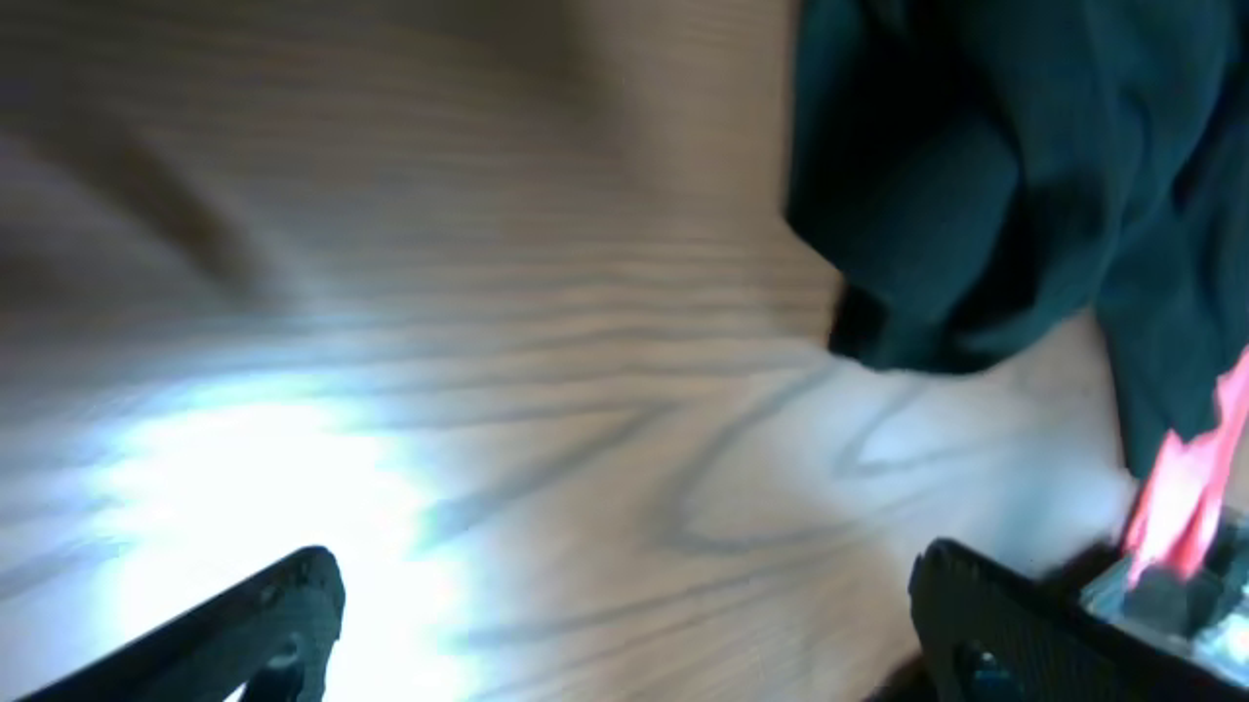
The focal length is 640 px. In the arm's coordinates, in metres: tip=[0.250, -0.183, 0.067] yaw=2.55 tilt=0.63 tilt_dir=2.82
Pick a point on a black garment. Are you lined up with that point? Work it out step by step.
Black garment: at (1021, 166)
Spot straight below the gripper: (440, 409)
Offset right in the picture ≈ 0.144 m
Offset up in the picture ≈ 0.060 m
Picture right, in the arm's axes = (cos(yaw), sin(yaw)) = (cos(2.55), sin(2.55)) = (-0.830, 0.558)
Picture up, in the arm's axes = (-sin(yaw), cos(yaw)) = (-0.558, -0.830)
Move = offset right × picture right + offset up × picture up = 0.144 × (-0.830, 0.558) + 0.060 × (-0.558, -0.830) = (-0.153, 0.031) m
Goal = tip + move = (0.250, -0.183) + (-0.153, 0.031) = (0.097, -0.152) m
Length of the move = √((-0.153)² + 0.031²) = 0.156 m
Lined up (within 0.02 m)? 0.156 ≥ 0.02, so no
